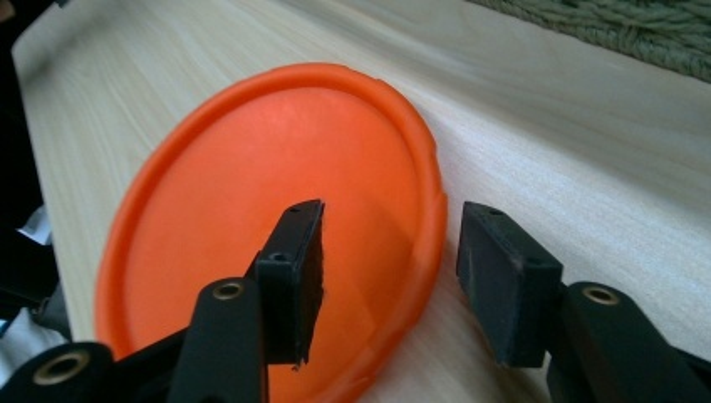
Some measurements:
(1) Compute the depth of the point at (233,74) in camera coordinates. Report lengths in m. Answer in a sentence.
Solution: Seen from the camera, the point at (233,74) lies at a depth of 0.220 m.
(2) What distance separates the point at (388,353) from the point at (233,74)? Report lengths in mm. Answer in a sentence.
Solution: The distance separating the point at (388,353) and the point at (233,74) is roughly 185 mm.
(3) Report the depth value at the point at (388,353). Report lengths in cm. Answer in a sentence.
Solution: The point at (388,353) is at a depth of 10.9 cm.
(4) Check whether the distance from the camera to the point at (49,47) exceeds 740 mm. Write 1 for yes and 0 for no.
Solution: 0
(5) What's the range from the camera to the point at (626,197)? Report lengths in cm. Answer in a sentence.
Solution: The depth of the point at (626,197) is 10.9 cm.
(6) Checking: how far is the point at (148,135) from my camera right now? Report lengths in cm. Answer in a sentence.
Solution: From the lens, the point at (148,135) is about 23.2 cm away.
